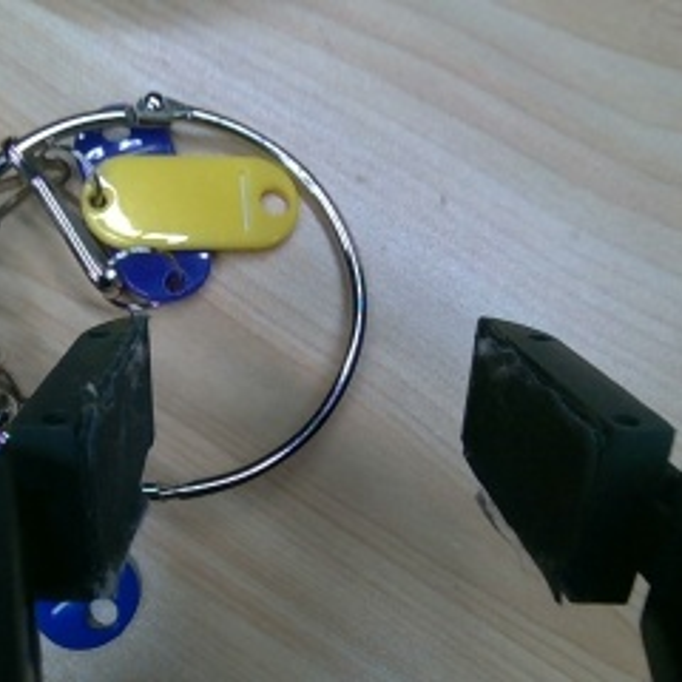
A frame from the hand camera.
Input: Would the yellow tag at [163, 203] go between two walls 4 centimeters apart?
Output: yes
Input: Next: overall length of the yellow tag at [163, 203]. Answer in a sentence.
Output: I make the yellow tag at [163, 203] about 4.8 centimeters.
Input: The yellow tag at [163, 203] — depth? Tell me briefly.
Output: 13.4 centimeters from the camera.
